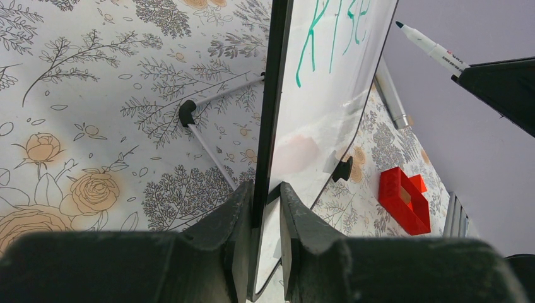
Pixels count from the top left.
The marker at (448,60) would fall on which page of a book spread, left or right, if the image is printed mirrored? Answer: left
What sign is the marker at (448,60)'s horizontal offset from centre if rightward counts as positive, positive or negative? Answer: positive
